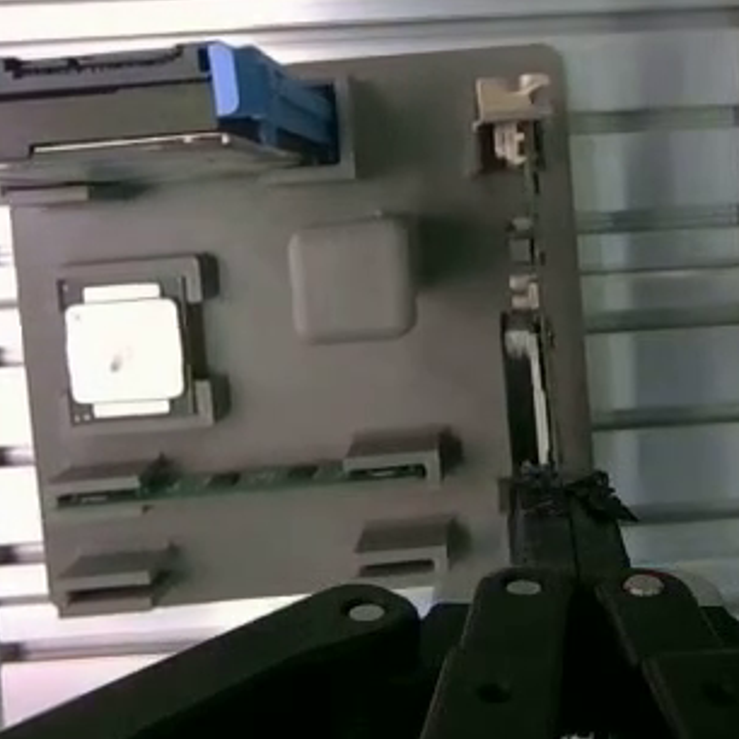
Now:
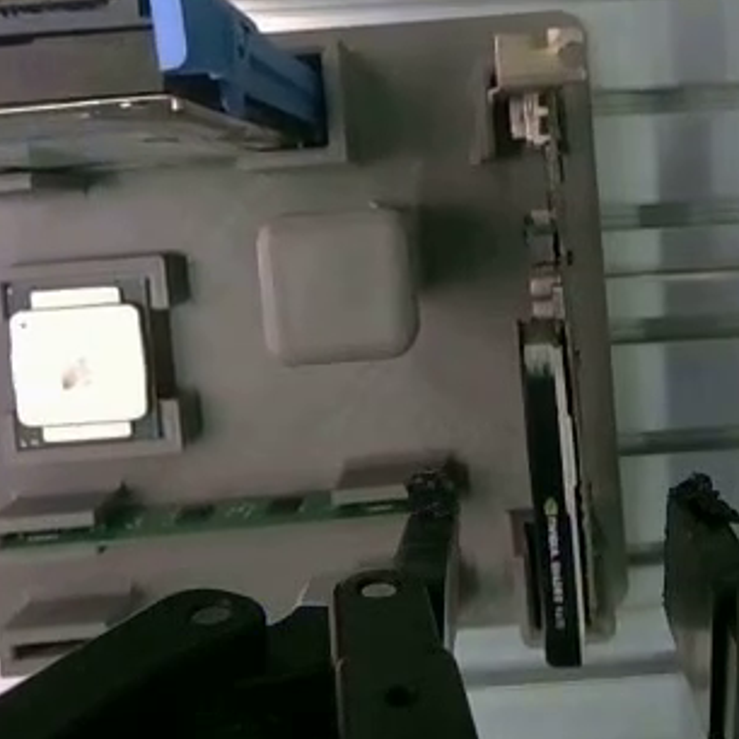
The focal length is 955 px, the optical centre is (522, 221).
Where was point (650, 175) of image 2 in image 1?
[620, 186]
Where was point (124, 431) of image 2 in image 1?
[163, 407]
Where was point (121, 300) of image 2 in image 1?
[162, 295]
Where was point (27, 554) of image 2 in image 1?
[80, 513]
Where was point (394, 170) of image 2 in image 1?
[396, 183]
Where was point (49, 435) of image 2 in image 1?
[99, 411]
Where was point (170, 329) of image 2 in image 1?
[202, 320]
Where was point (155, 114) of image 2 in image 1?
[208, 146]
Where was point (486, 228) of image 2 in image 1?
[476, 232]
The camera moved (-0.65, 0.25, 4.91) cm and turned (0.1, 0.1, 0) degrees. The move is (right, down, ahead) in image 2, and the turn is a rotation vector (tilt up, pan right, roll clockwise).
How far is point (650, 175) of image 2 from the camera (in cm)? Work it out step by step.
Match in image 1: (620, 186)
Lens distortion: small
Without the rotation = (620, 186) rotated by (-0.1, -0.1, 0) degrees = (618, 188)
Parallax in x = 618 − 650 = -32 px
Pixels from centre = 618 − 522 = 96 px
Depth = (focal length × move right − pixels from centre × move ahead) ÷ parallax = (955 × (-0.65) − 96 × 4.91) ÷ (-32) = (-620.75 − 471.36) ÷ (-32) = -1092.11 ÷ (-32) = 34.1 cm
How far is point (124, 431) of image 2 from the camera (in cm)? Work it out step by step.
Match in image 1: (163, 407)
Lens distortion: small
Without the rotation = (163, 407) rotated by (-0.1, -0.1, 0) degrees = (161, 409)
Parallax in x = 161 − 124 = 37 px
Pixels from centre = 161 − 522 = -361 px
Depth = (focal length × move right − pixels from centre × move ahead) ÷ parallax = (955 × (-0.65) − (-361) × 4.91) ÷ 37 = (-620.75 − (-1772.51)) ÷ 37 = 1151.76 ÷ 37 = 31.1 cm
